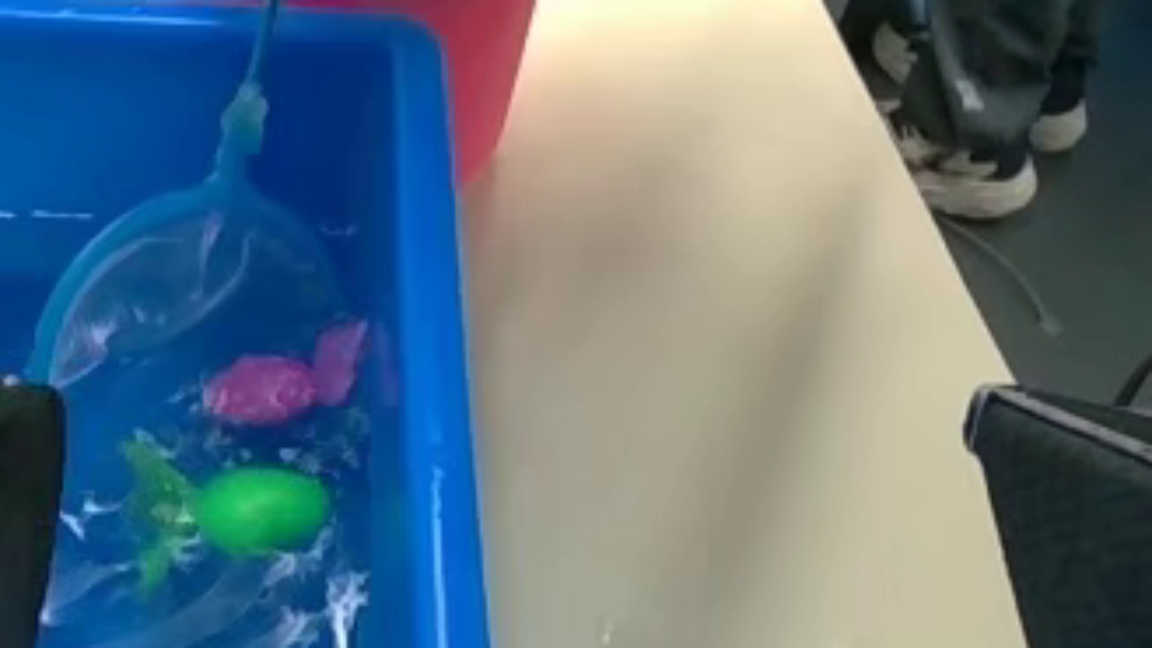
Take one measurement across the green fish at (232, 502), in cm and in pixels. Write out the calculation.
Actual span: about 3.2 cm
Edges: (135, 515), (323, 490)
Span in pixels = sqrt((323 - 135)^2 + (515 - 490)^2) = 190 px
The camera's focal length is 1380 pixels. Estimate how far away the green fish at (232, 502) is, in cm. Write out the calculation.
Depth = focal length * actual span / span in pixels = 1380 * 3.2 / 190 = 23.2 cm
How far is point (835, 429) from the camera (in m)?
0.305
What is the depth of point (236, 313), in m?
0.251
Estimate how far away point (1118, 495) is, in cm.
8.1
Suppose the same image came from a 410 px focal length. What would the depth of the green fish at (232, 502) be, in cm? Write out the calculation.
Depth = focal length * actual span / span in pixels = 410 * 3.2 / 190 = 6.9 cm
